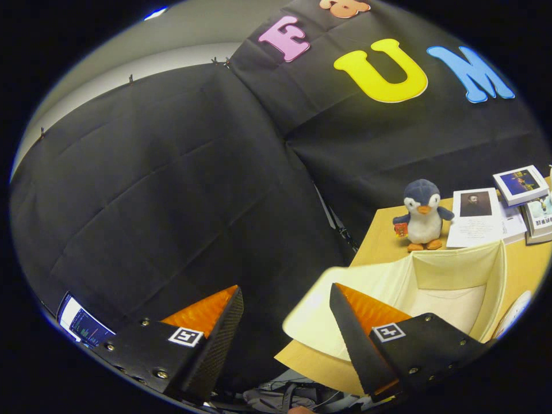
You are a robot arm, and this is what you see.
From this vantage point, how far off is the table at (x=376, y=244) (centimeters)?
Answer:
I'd say 64.2 centimeters.
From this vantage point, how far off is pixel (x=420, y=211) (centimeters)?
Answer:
I'd say 38.4 centimeters.
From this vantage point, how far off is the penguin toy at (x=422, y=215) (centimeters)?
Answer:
I'd say 39.5 centimeters.
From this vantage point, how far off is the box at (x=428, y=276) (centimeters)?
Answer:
I'd say 27.4 centimeters.
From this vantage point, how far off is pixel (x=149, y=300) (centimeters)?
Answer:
I'd say 51.1 centimeters.
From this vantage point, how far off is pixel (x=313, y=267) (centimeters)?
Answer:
I'd say 97.8 centimeters.
